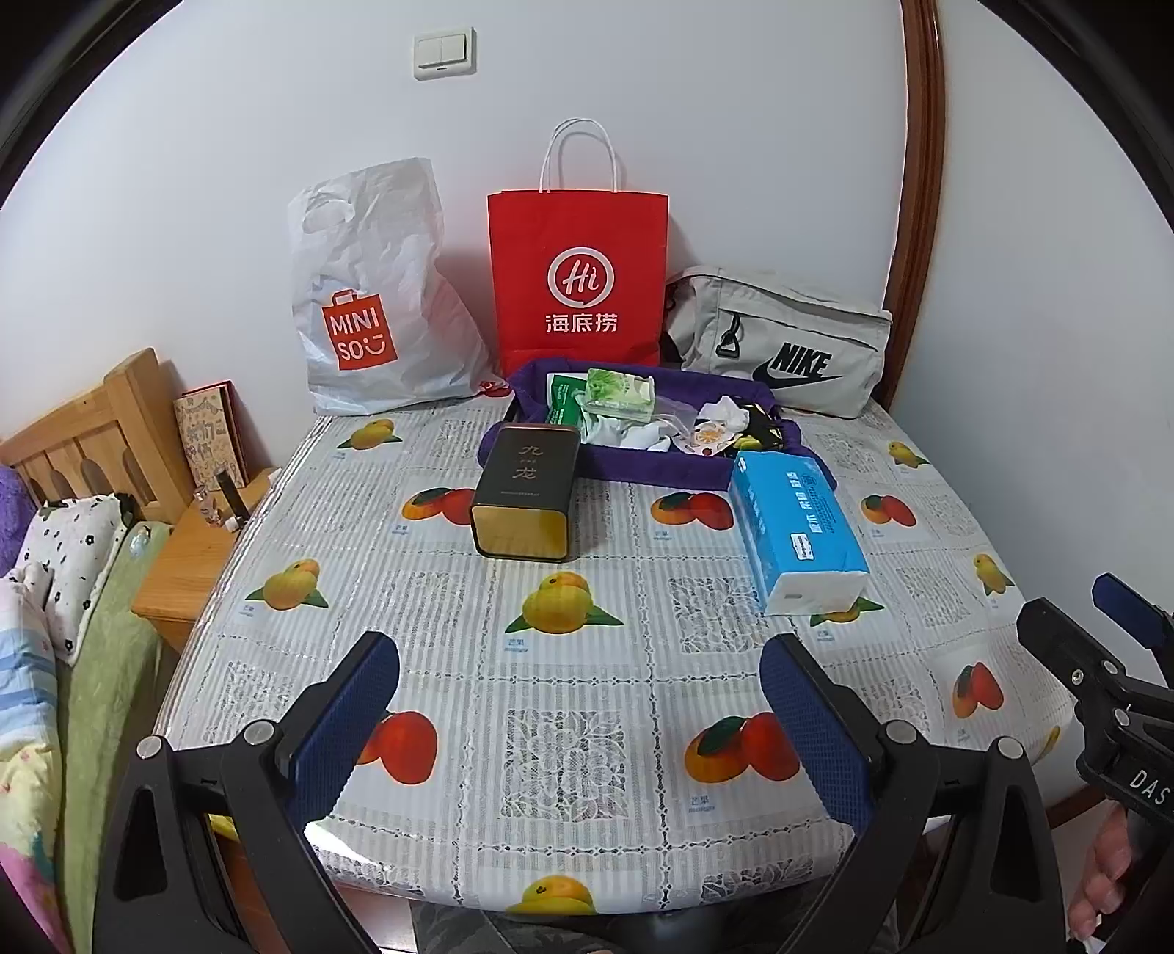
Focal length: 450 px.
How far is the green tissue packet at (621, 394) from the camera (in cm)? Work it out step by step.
Real size ≈ 7.6 cm
Opposite edges: (584, 389), (654, 400)
Size in pixels = sqrt((654 - 584)^2 + (400 - 389)^2) = 71 px
Distance from the camera = focal length * real size / size in pixels = 450 * 7.6 / 71 = 48.2 cm
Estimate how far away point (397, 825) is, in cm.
21.4
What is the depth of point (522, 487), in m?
0.359
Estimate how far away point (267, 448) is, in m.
0.761
